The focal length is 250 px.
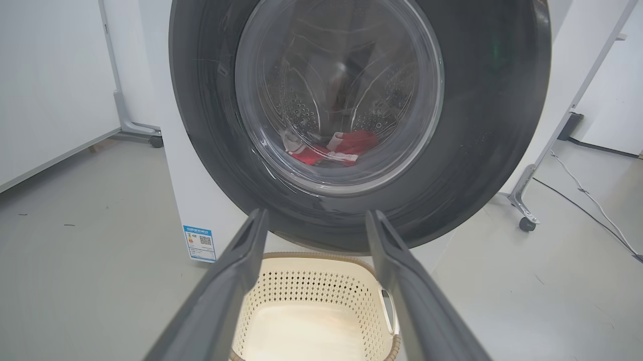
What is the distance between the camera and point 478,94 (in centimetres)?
31.6

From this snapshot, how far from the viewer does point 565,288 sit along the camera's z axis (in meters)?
0.733

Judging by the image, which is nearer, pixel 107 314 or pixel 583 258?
pixel 107 314

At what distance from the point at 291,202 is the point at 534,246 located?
0.985 metres

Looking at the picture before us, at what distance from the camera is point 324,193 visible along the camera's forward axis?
43.7 centimetres

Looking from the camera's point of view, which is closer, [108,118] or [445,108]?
[445,108]

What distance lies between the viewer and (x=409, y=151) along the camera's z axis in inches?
15.98

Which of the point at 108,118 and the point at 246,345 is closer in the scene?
the point at 246,345

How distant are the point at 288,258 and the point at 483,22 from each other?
48.9cm

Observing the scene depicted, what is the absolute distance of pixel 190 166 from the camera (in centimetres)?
45.8

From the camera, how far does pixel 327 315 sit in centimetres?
55.5

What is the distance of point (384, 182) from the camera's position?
42.2 centimetres

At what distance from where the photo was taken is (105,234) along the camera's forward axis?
65.0 centimetres

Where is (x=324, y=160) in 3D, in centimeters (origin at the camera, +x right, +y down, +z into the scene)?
(0.2, -6.6, 48.2)

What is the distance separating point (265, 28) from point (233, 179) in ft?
0.795

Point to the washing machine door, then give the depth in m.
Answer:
(476, 125), 0.330 m

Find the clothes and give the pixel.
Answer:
(346,145)

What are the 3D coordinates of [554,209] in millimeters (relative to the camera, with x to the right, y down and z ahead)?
(1149, 76, 1174)

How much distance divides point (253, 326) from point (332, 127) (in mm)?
437
